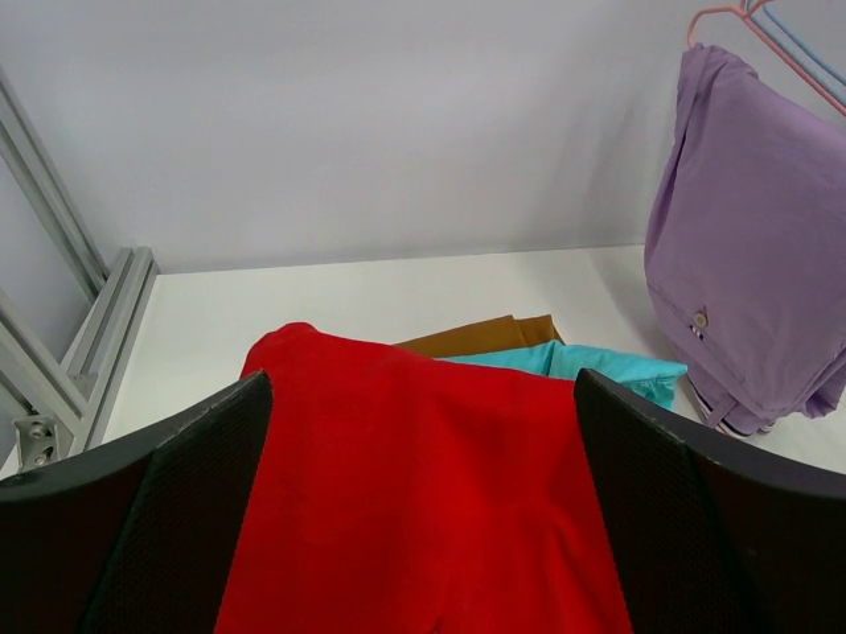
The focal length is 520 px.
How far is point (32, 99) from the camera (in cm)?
55.8
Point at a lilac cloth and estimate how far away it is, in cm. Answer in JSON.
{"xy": [747, 223], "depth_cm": 42.1}
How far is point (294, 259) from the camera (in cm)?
73.8
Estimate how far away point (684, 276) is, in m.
0.513
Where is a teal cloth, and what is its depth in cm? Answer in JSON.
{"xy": [651, 377], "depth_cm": 27.4}
